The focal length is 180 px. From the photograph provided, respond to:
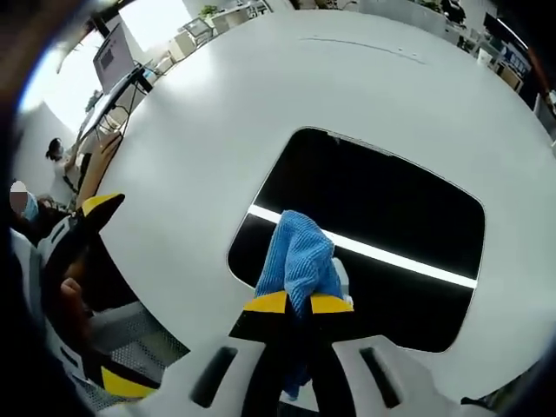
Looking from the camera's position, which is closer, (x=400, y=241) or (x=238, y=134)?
(x=400, y=241)

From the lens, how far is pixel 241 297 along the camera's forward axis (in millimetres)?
138

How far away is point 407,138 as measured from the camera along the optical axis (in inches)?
6.27

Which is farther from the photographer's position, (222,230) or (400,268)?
(222,230)

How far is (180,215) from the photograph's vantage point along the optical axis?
0.17m

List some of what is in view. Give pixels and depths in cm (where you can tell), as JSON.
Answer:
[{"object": "dark rectangular mirror", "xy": [382, 216]}, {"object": "white round table", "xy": [216, 113], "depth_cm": 21.7}, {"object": "blue cleaning cloth", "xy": [299, 261], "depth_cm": 9.7}]

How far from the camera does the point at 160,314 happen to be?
0.464ft

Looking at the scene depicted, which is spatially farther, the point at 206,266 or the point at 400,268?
the point at 206,266

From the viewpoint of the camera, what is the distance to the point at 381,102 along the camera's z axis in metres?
0.18

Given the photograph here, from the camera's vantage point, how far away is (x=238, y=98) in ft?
0.72

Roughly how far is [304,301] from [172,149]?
0.25 metres

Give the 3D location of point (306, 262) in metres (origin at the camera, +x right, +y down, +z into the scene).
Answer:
(0.010, 0.028, 0.095)

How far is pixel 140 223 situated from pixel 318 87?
0.30 m

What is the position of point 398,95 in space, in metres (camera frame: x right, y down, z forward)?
(0.155, -0.163, 0.183)

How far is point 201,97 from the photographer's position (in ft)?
0.80

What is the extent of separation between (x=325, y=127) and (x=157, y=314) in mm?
280

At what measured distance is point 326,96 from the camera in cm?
19.4

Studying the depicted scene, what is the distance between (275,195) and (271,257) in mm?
61
